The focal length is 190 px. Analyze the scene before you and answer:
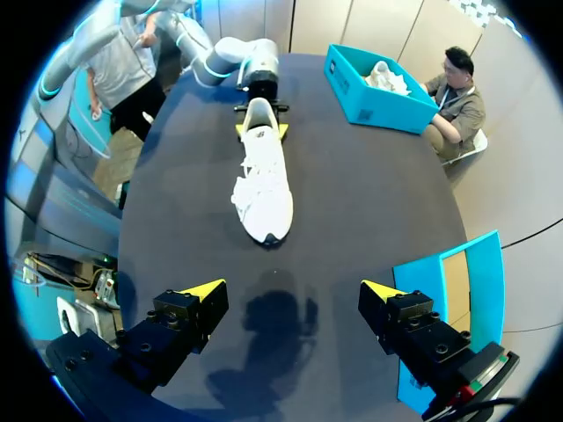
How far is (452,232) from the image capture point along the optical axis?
39.2 cm

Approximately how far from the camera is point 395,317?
0.219 ft

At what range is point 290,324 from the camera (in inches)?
11.69

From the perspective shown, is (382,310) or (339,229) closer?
(382,310)

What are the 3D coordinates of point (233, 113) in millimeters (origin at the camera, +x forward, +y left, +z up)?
(461, 177, 298)

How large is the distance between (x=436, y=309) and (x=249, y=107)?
0.515 meters

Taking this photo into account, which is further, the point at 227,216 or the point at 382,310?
the point at 227,216

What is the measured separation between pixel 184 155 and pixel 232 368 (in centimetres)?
50.4

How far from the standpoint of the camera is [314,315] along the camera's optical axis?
1.004 feet

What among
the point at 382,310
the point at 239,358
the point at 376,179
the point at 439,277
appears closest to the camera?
the point at 382,310

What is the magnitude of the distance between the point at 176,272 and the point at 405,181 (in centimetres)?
58.6

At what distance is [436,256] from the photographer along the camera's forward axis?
0.728 ft

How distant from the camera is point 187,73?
0.568 meters

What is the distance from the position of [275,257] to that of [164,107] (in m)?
0.667

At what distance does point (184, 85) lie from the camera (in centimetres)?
52.3

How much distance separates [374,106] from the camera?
1.358 ft

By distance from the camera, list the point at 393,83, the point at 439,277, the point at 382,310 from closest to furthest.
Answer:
the point at 382,310 → the point at 439,277 → the point at 393,83

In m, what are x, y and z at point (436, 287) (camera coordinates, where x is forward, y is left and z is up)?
(0.213, -0.226, -0.114)

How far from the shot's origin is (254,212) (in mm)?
298

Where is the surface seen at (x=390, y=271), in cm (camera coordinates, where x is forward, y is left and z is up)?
(34.4, -20.4, -11.7)

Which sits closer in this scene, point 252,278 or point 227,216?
point 252,278

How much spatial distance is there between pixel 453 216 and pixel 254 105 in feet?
2.032

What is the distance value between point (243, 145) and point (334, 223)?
0.285 meters
